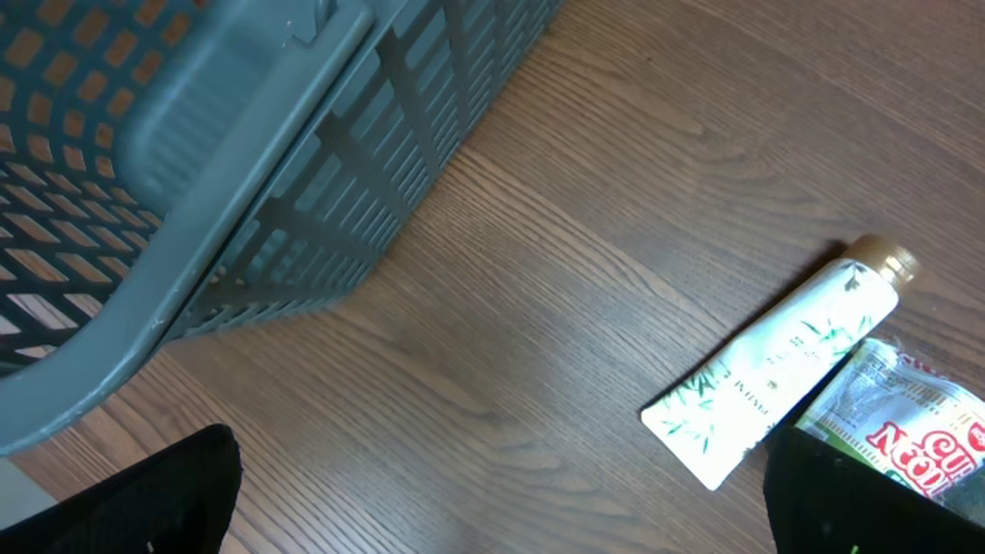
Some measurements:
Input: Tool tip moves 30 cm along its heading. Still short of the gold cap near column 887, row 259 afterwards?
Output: no
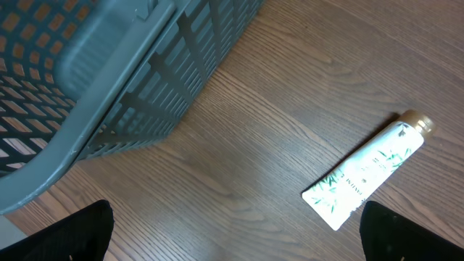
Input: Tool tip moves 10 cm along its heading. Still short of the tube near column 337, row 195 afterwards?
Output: yes
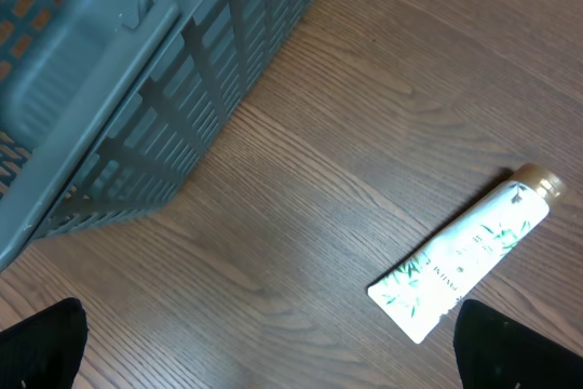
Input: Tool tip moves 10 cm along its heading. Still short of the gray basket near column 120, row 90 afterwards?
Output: no
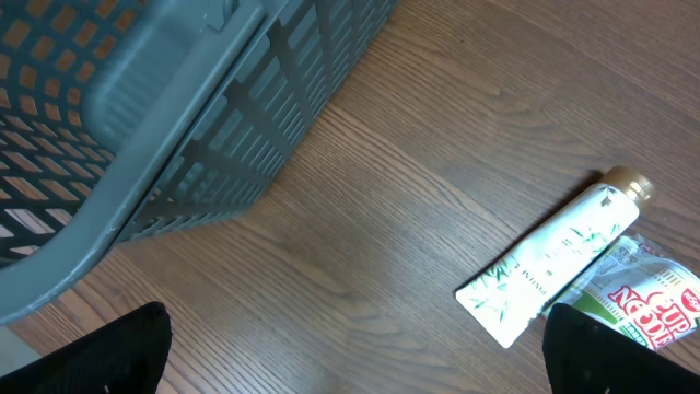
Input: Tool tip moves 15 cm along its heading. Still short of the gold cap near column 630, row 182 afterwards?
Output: yes
